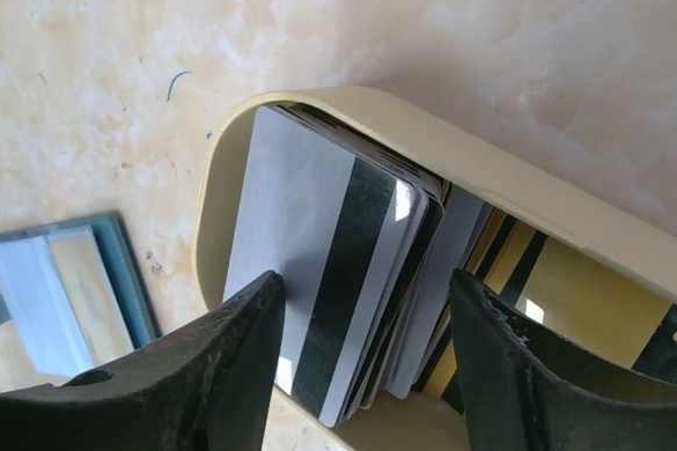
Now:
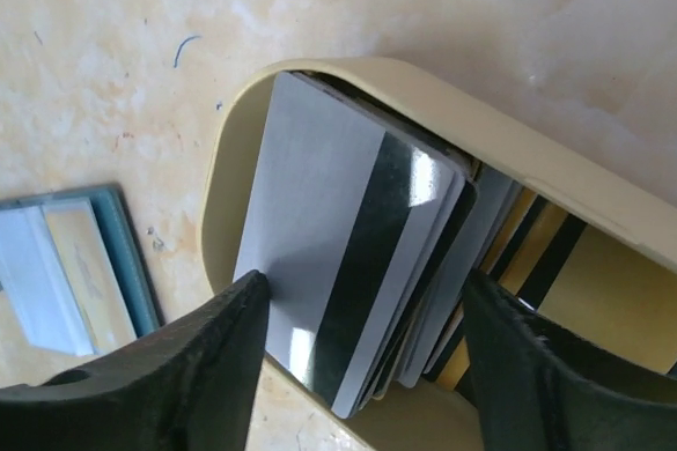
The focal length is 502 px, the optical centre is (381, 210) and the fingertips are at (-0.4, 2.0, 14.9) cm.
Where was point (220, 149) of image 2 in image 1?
[211, 175]
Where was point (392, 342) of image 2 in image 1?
[372, 352]
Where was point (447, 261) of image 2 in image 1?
[421, 273]
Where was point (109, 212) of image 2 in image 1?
[110, 239]
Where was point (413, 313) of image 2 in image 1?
[393, 323]
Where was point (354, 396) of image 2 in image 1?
[339, 404]
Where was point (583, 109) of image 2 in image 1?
[536, 125]
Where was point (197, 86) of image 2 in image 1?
[188, 117]
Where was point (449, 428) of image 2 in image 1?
[436, 436]
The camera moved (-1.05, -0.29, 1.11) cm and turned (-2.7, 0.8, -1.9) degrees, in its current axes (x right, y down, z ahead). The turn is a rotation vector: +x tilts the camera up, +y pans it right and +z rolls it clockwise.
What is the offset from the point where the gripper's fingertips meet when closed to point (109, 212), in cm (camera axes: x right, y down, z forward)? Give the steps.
Same point in image 1: (110, 239)
Lens distortion: small
Corrected for the turn = (110, 239) rotated by (2.7, -0.8, 1.9) degrees = (101, 206)
Shift in x = 101 - 109 = -8 px, too small to triangulate
Depth by eye ≈ 25.0 cm
Right of the camera ≈ -13.7 cm
Down from the camera ≈ 0.1 cm
From the fingertips = (right, down, depth) - fingertips = (-13.7, 0.1, 25.0) - (-0.4, 2.0, 14.9) = (-13.3, -1.9, 10.1) cm
Would the fingertips close on that exact spot? no
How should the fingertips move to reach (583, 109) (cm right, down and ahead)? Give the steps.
Same point in image 1: (536, 125)
Lens distortion: small
Corrected for the turn = (536, 125) rotated by (2.7, -0.8, 1.9) degrees = (533, 106)
Shift in x = 533 - 583 = -50 px
Pixels from centre = 533 - 381 = 152 px
Depth = (focal length * move right - pixels from centre * move ahead) / shift = (502 * (-1.05) - 152 * 1.11) / (-50) = (-527.1 - 168.72) / (-50) = -695.82 / (-50) = 13.9 cm
Right of the camera = (x - centre x) * depth / focal length = (583 - 381) * 13.9 / 502 = 5.6 cm
Down from the camera = (y - centre y) * depth / focal length = (109 - 210) * 13.9 / 502 = -2.8 cm
From the fingertips = (right, down, depth) - fingertips = (5.6, -2.8, 13.9) - (-0.4, 2.0, 14.9) = (6.0, -4.8, -1.0) cm
Would the fingertips close on that exact spot? no
